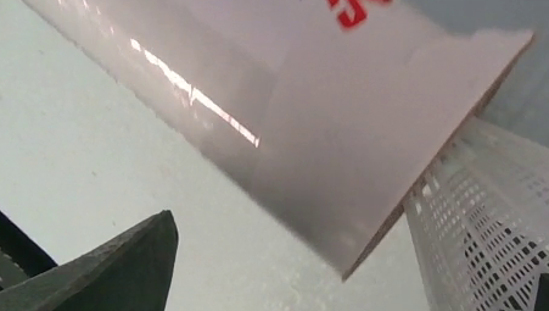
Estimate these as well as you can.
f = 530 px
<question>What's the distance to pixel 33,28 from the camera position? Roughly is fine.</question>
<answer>about 26 cm</answer>
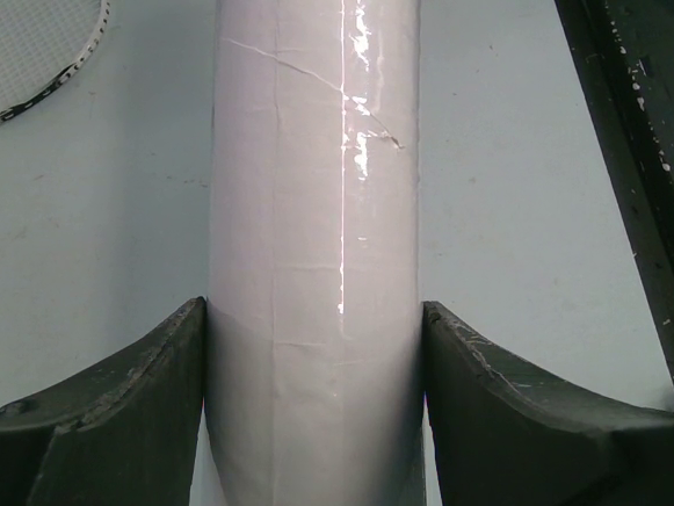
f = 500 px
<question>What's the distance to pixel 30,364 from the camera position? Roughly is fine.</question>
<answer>about 34 cm</answer>
